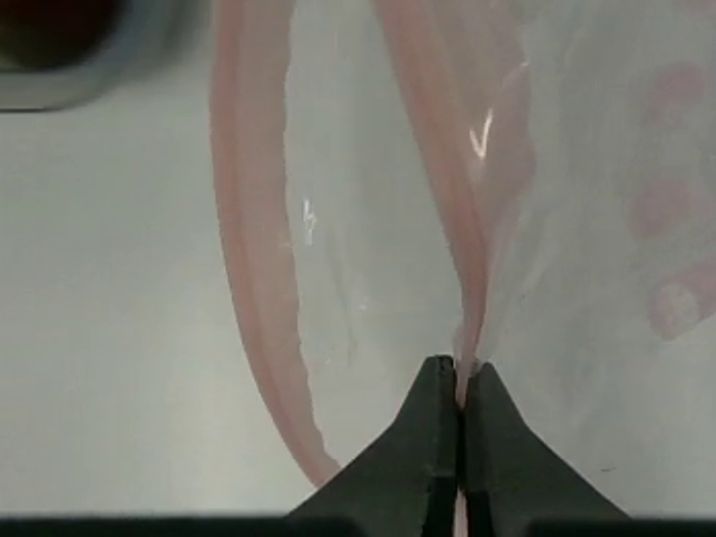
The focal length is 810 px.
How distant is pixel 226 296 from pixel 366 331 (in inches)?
2.41

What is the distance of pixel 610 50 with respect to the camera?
0.314m

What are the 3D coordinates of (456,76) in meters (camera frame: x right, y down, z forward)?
(0.042, -0.081, 0.338)

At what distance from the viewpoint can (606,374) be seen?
12.87 inches

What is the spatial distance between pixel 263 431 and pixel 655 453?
0.545 feet

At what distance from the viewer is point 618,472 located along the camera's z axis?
325 millimetres

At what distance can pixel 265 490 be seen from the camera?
35.2 cm

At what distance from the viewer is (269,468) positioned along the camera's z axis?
13.83 inches

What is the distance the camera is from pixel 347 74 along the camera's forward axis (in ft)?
1.141

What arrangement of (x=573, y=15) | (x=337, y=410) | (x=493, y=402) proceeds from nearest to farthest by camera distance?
(x=493, y=402)
(x=573, y=15)
(x=337, y=410)

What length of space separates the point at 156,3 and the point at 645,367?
9.02 inches

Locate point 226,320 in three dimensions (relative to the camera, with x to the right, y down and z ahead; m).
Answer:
(-0.055, 0.022, 0.353)

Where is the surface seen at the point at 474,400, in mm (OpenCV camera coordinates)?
(17, 19, 116)

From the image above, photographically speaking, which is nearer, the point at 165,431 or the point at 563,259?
the point at 563,259

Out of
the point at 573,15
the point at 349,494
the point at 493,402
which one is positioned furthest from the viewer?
the point at 573,15

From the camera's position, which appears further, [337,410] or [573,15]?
[337,410]

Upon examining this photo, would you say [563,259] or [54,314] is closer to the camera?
[563,259]

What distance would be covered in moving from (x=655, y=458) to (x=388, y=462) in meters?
0.264

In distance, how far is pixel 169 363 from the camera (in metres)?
0.358

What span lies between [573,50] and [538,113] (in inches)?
1.15

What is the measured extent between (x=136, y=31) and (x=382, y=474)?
0.214m

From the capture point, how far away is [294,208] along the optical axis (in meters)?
0.351

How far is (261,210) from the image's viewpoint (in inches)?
13.89
